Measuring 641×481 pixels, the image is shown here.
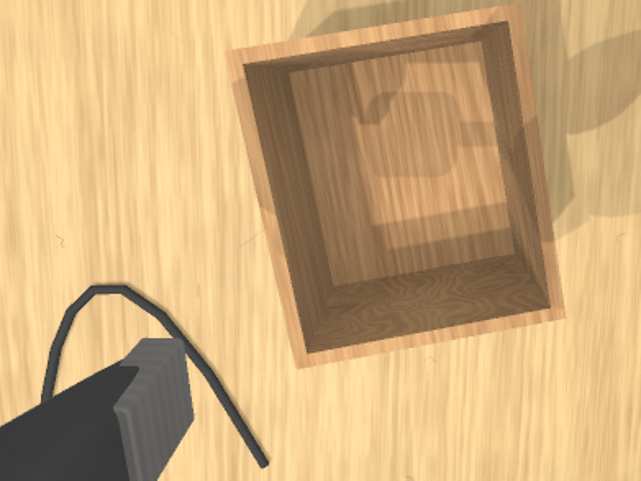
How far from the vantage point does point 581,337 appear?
275 millimetres

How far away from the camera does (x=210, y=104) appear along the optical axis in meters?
0.28

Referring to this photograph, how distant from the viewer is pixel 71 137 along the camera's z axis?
28.5cm

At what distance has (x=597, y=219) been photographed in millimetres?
263

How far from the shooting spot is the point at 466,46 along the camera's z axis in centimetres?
25.3

